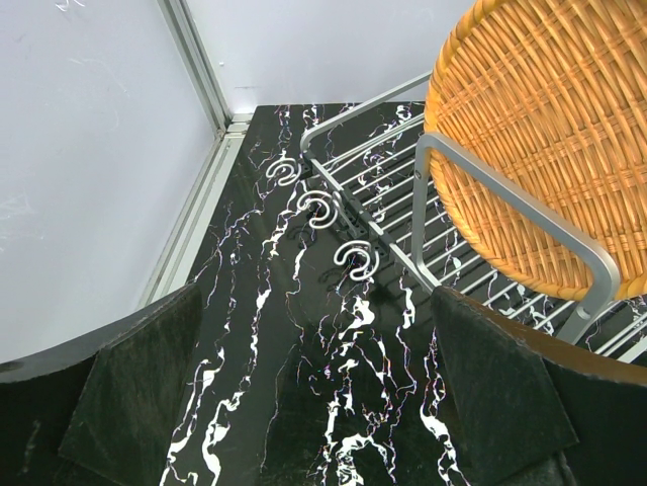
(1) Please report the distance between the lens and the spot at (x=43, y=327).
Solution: About 16.4 inches.
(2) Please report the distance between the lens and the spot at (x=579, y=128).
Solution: About 7.6 inches.
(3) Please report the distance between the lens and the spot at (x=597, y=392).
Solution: About 2.4 inches.
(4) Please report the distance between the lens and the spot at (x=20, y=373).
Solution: About 2.7 inches.
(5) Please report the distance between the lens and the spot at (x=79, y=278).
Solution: About 18.1 inches.
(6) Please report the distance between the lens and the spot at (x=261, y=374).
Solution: About 17.0 inches.
